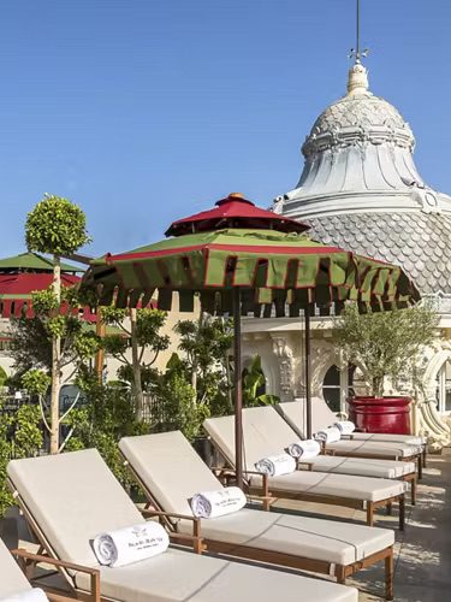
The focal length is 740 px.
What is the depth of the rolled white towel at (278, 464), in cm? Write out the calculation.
Endpoints: (255, 471), (295, 459)
Actual span ≈ 38.9 cm
Apparent span = √((295 - 255)² + (471 - 459)²) = 42 px
Depth = focal length · actual span / apparent span = 740 · 38.9 / 42 = 685.4 cm
